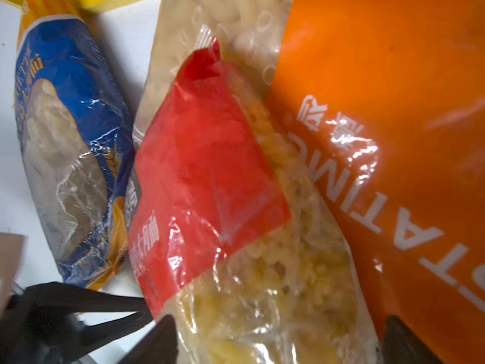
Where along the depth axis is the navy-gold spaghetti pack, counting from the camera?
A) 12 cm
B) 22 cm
B)
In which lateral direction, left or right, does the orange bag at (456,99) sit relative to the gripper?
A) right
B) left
A)
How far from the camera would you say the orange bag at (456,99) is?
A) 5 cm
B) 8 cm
B)
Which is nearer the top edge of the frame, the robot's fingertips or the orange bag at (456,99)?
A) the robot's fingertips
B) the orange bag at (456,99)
B)
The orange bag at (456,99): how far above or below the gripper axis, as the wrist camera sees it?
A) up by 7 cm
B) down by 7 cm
A)
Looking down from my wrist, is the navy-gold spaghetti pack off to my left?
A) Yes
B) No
A)
